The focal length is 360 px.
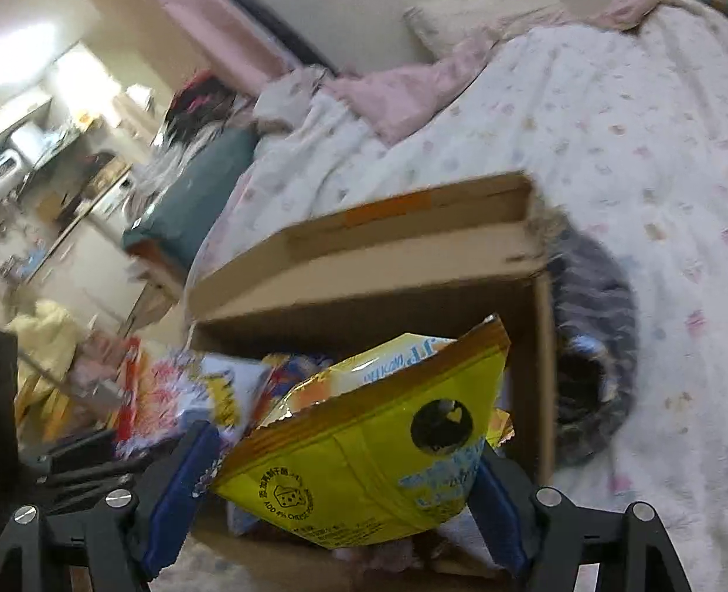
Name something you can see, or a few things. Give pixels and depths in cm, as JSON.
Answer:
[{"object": "puffy yellow snack bag", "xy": [363, 462], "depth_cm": 8.4}]

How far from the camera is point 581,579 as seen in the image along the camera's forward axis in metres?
0.148

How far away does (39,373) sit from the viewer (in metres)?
0.986

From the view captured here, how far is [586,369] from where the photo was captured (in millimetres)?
205

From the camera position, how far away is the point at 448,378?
0.077 meters

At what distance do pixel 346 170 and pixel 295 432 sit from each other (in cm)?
62.1

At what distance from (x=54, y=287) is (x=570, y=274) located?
2.683 m

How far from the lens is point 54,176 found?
83.49 inches

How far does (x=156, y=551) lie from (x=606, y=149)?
0.546m

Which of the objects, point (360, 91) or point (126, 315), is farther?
point (126, 315)

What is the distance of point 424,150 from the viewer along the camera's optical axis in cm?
57.5

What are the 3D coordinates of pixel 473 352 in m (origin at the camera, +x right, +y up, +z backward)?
(0.024, -0.012, -0.076)

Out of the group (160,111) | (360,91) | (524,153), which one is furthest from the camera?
(160,111)

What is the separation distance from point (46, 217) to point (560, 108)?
331.3cm

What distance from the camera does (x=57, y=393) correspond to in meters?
1.347

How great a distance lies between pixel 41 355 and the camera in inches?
57.47

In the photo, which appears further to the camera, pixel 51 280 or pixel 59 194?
pixel 59 194

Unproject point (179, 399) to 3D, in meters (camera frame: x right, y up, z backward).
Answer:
(-0.105, -0.058, -0.180)
